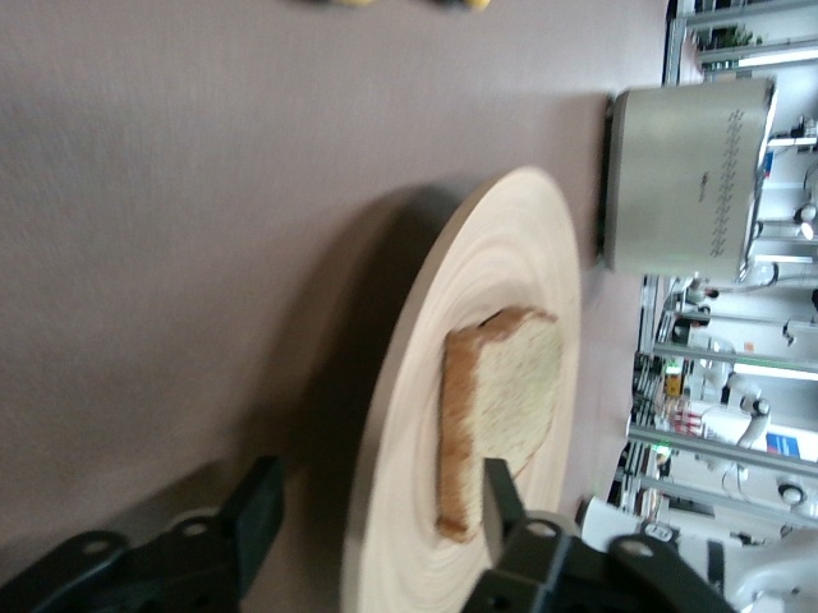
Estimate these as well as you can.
Distance of the bread at 501,363 from the gripper fingertips? Reply in plain English. Answer: That's about 11.0cm.
